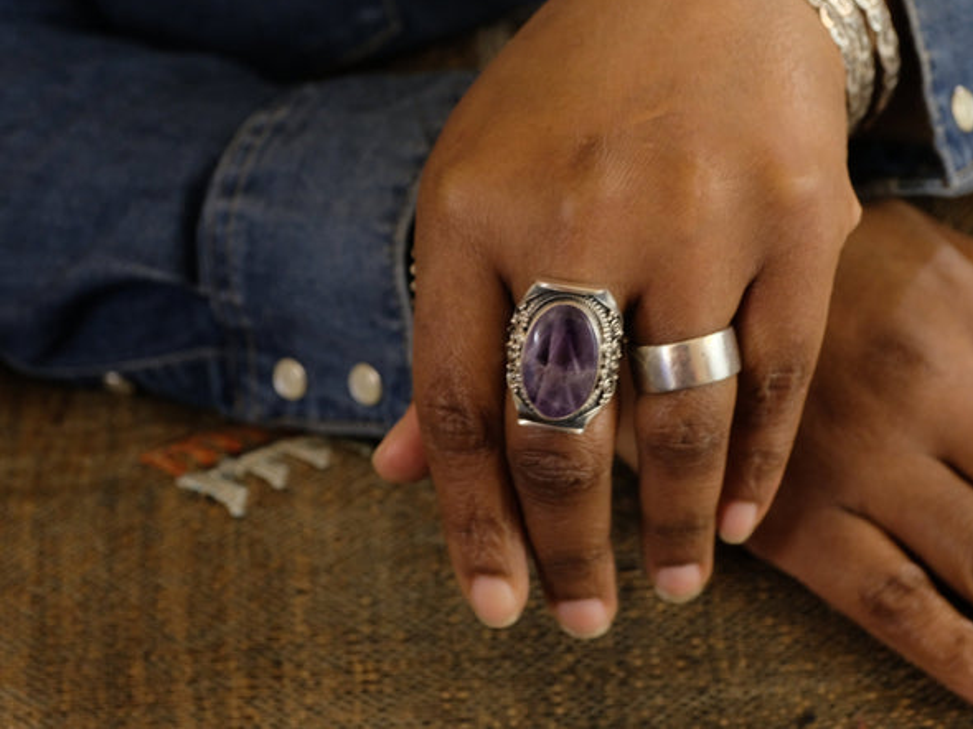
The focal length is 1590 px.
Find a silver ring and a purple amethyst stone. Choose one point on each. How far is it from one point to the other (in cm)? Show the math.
Silver ring: pixel (563, 355), depth ≈ 32.4 cm
Purple amethyst stone: pixel (559, 360), depth ≈ 32.4 cm
Offset across the image ≈ 0.1 cm
Depth offset = 32.4 - 32.4 = 0.0 cm
Distance = √(offset across the image² + depth offset²) = √(0.1² + 0.0²) = 0.1 cm
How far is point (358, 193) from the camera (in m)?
0.417
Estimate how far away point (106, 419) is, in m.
0.462
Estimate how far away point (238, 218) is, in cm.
42.8
